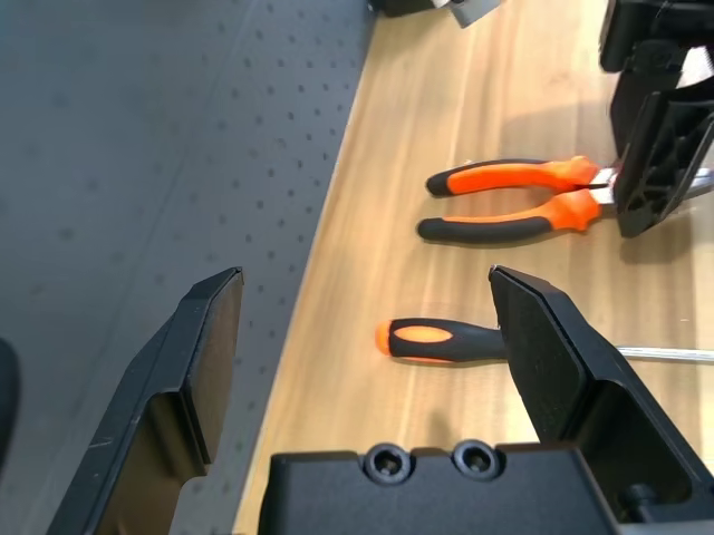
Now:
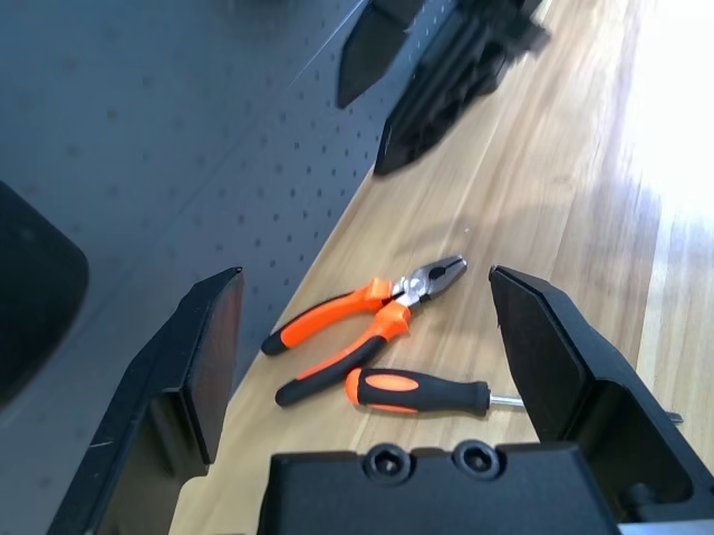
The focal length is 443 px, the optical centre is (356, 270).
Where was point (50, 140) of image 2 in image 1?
out of view
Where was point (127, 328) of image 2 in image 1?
hidden
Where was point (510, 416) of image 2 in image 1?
hidden
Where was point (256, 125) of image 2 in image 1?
[204, 110]
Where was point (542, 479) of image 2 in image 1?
on the gripper
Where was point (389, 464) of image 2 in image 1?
on the gripper
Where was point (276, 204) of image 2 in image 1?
[253, 191]
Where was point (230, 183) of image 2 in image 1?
[195, 183]
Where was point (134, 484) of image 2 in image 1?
on the gripper
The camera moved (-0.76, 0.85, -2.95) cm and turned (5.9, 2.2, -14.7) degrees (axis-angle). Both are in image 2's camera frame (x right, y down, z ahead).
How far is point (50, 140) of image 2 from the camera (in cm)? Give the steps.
Same point in image 1: out of view, so can't triangulate
Depth ≈ 19.2 cm
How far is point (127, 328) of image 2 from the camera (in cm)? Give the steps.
Same point in image 1: hidden, so can't triangulate
Depth ≈ 24.0 cm
